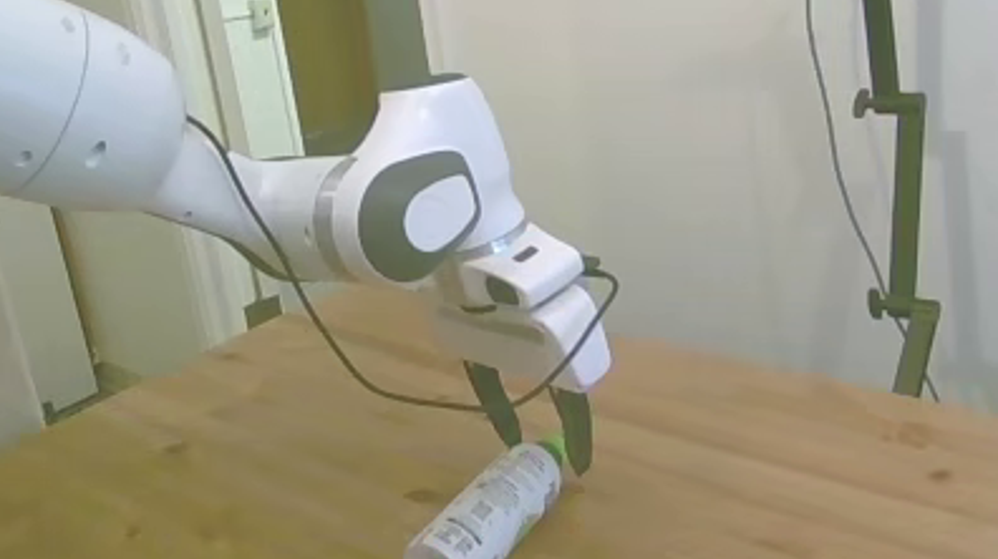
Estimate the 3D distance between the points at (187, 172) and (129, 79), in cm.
16.4
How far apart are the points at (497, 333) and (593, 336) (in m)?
0.091
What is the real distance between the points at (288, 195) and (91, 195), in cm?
20.3
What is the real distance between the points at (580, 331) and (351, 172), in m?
0.210
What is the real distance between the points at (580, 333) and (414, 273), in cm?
14.1
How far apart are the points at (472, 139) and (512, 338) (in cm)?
16.8
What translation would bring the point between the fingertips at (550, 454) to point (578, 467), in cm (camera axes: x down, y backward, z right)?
-0.3, 4.5, 2.1
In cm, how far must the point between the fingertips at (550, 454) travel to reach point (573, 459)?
5.0
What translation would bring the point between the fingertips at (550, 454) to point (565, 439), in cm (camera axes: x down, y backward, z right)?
-2.7, 5.1, 1.0
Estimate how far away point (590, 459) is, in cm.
82.9
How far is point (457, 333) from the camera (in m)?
0.857
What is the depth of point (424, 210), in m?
0.687
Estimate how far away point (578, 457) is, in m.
0.816
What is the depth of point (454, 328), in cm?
85.7
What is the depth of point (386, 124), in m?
0.723
